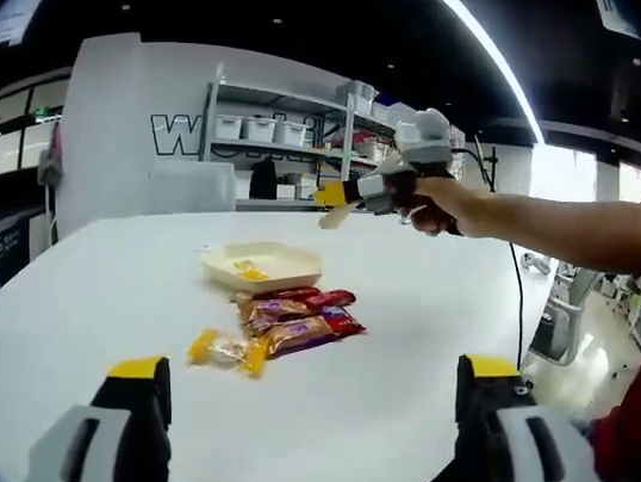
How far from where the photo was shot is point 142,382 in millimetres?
64

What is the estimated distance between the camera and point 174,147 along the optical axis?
2191mm

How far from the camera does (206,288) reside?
1.171 feet

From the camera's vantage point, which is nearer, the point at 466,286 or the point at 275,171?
the point at 466,286

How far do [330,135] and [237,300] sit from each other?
10.494 ft

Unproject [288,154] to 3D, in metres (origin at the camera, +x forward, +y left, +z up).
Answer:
(2.800, 0.362, 1.010)

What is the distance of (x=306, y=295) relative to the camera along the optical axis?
35.1cm

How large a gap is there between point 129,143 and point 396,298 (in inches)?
108.43

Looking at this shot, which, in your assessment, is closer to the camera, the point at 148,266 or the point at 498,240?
the point at 148,266

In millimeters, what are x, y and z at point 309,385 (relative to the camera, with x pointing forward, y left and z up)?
(196, 9, -128)

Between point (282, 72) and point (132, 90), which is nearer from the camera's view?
point (132, 90)

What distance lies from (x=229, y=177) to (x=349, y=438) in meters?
1.232

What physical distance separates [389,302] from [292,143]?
230.9 centimetres

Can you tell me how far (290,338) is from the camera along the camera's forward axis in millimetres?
242

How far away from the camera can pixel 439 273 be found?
54.1cm

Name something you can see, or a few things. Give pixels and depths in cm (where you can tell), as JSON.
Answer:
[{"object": "shelving", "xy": [282, 129], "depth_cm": 228.4}, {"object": "white counter", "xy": [402, 356], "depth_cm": 24.6}, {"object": "shallow tray", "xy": [263, 265]}, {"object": "snack packets", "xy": [299, 325], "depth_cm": 26.1}]

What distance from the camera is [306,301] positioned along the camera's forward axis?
0.332 meters

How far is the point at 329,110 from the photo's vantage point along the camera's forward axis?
105.58 inches
